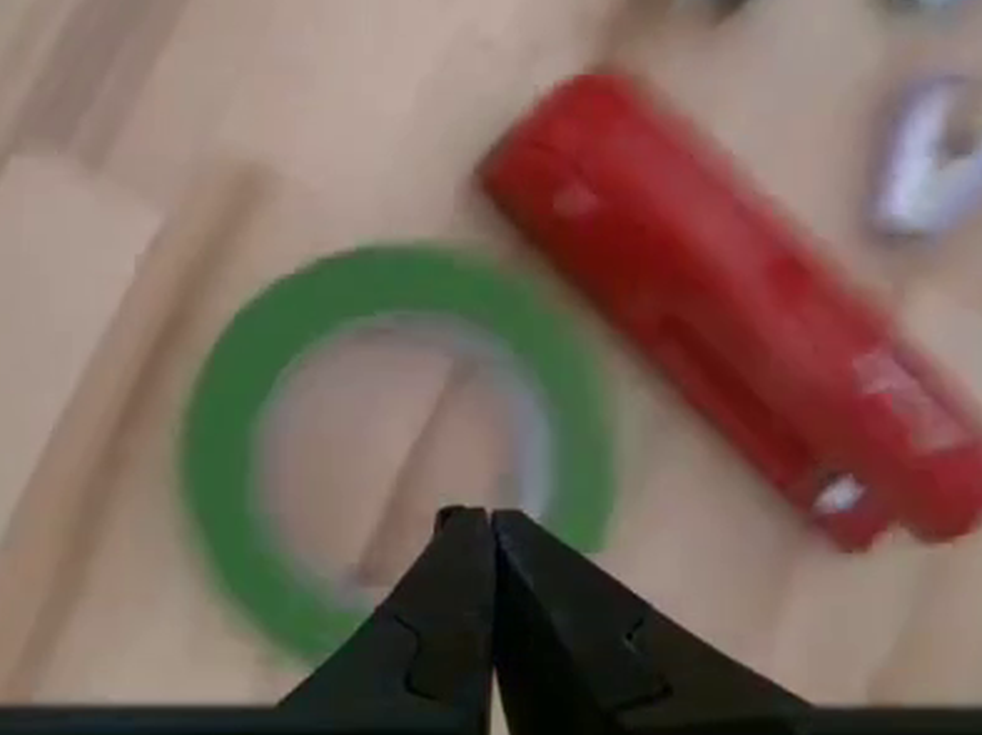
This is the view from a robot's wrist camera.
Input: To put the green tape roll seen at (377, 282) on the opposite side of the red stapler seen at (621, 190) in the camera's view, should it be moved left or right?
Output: right
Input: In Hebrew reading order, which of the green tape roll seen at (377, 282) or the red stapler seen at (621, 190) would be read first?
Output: the red stapler
